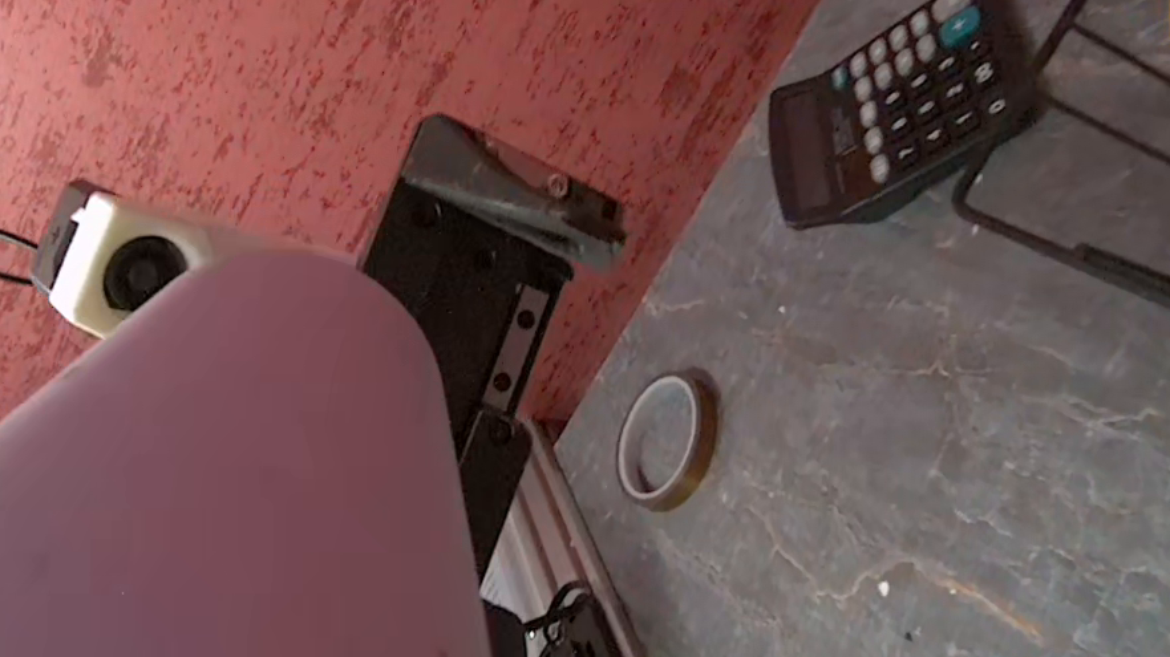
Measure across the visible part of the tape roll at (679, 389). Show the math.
Physical size: about 9.7 cm
Opposite edges: (642, 505), (692, 372)
Size in pixels = sqrt((692 - 642)^2 + (505 - 372)^2) = 142 px
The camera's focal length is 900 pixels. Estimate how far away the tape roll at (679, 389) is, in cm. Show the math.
Distance = focal length * physical size / size in pixels = 900 * 9.7 / 142 = 61.5 cm
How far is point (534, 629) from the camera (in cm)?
66.1
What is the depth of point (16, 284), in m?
0.701
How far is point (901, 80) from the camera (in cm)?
54.3
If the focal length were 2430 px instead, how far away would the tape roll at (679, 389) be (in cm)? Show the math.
Distance = focal length * physical size / size in pixels = 2430 * 9.7 / 142 = 166.0 cm
